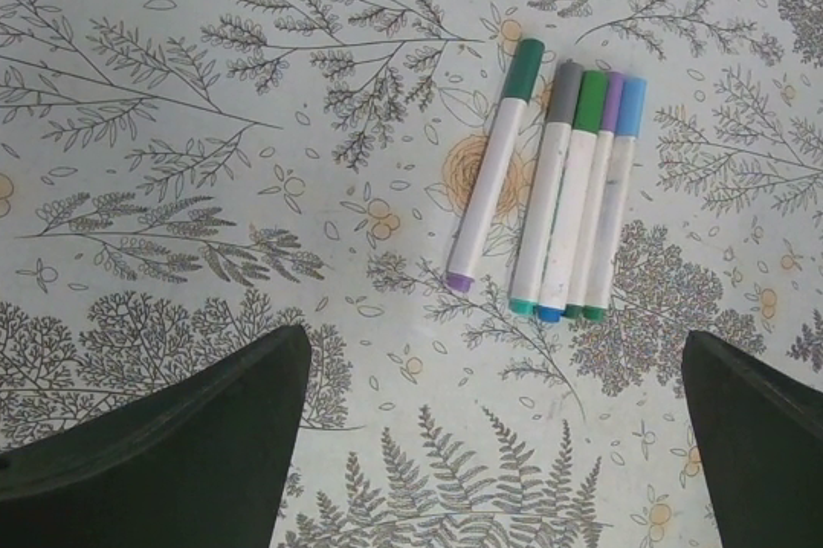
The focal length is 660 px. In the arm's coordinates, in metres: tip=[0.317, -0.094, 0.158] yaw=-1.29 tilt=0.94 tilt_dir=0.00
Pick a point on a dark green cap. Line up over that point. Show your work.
Dark green cap: pixel (521, 78)
Where the gripper would land: (379, 308)
Gap right in the image ≈ 0.063 m
Gap up in the image ≈ 0.107 m
Image right, in the arm's axes = (cos(yaw), sin(yaw)) = (cos(-1.29), sin(-1.29)) = (0.277, -0.961)
Image up, in the arm's axes = (-sin(yaw), cos(yaw)) = (0.961, 0.277)
Move = gap right × image right + gap up × image up = 0.063 × (0.277, -0.961) + 0.107 × (0.961, 0.277) = (0.120, -0.031) m
New position = tip + move = (0.317, -0.094) + (0.120, -0.031) = (0.437, -0.125) m
Distance to move = √(0.120² + (-0.031)²) = 0.124 m
Lined up before the move (within 0.02 m)? 0.124 ≥ 0.02, so no
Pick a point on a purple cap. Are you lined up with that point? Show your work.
Purple cap: pixel (616, 77)
Where the gripper would land: (379, 308)
Gap right in the image ≈ 0.112 m
Gap up in the image ≈ 0.112 m
Image right, in the arm's axes = (cos(yaw), sin(yaw)) = (cos(-1.29), sin(-1.29)) = (0.277, -0.961)
Image up, in the arm's axes = (-sin(yaw), cos(yaw)) = (0.961, 0.277)
Move = gap right × image right + gap up × image up = 0.112 × (0.277, -0.961) + 0.112 × (0.961, 0.277) = (0.139, -0.077) m
New position = tip + move = (0.317, -0.094) + (0.139, -0.077) = (0.456, -0.171) m
Distance to move = √(0.139² + (-0.077)²) = 0.159 m
Lined up (within 0.02 m)? 0.159 ≥ 0.02, so no
